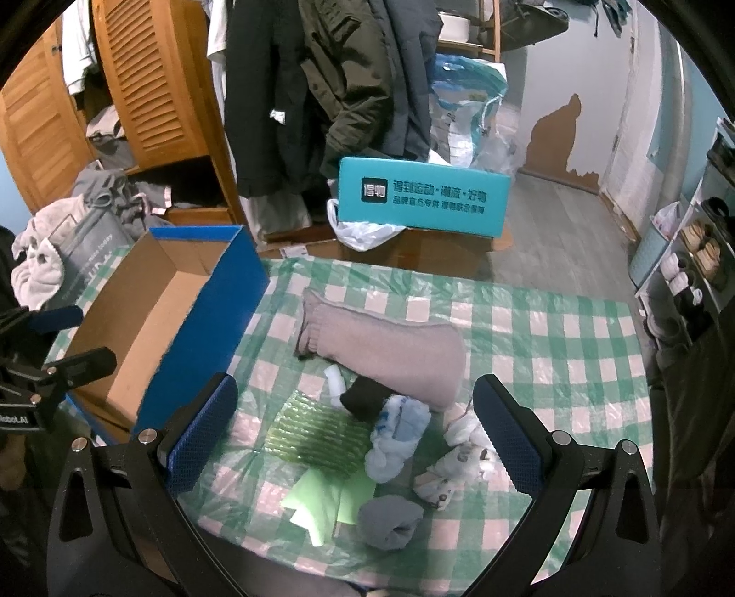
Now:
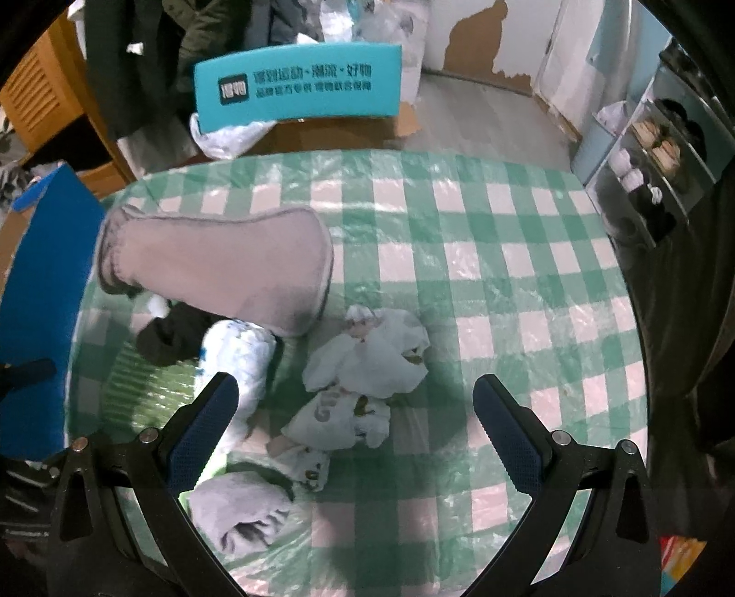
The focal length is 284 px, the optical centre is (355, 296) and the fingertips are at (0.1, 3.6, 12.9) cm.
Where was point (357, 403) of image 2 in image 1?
[481, 453]
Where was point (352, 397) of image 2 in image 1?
[479, 449]
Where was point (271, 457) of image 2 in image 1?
[411, 487]
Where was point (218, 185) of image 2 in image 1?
[380, 288]
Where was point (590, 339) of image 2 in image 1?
[616, 427]
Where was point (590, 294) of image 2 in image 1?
[621, 396]
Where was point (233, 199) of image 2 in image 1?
[392, 302]
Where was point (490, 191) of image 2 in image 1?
[566, 320]
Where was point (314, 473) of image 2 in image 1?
[445, 496]
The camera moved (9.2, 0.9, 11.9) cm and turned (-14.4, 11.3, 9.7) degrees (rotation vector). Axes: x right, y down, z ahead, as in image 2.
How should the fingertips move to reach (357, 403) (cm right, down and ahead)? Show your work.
Same point in image 1: (481, 453)
Lens distortion: too large to triangulate
Depth ≈ 15.9 cm
Right of the camera ≈ 0.1 cm
Down from the camera ≈ 6.3 cm
From the fingertips = (right, down, depth) - fingertips = (0.1, 6.3, 15.9) - (0.1, 3.6, 12.9) = (0.0, 2.7, 3.0) cm
Between the fingers? no
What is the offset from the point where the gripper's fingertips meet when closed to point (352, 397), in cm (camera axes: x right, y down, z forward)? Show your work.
Same point in image 1: (479, 449)
Lens distortion: too large to triangulate
Depth ≈ 16.1 cm
Right of the camera ≈ -0.2 cm
Down from the camera ≈ 6.0 cm
From the fingertips = (right, down, depth) - fingertips = (-0.2, 6.0, 16.1) - (0.1, 3.6, 12.9) = (-0.3, 2.4, 3.2) cm
Between the fingers? no
